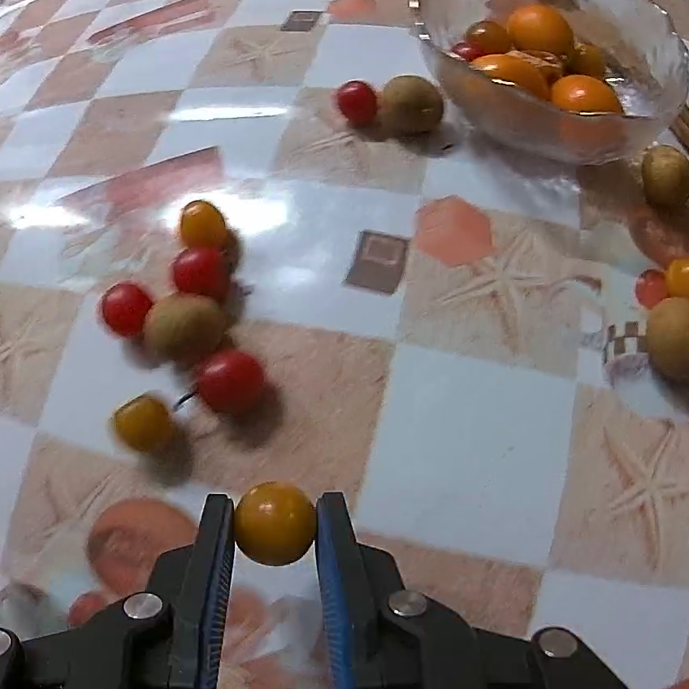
The way the yellow tomato at x=275, y=522 must go, vertically in the frame, to land at the brown fruit at x=187, y=326 is up.
the brown fruit at x=187, y=326 is the destination; in depth from the camera, the yellow tomato at x=275, y=522 goes farther
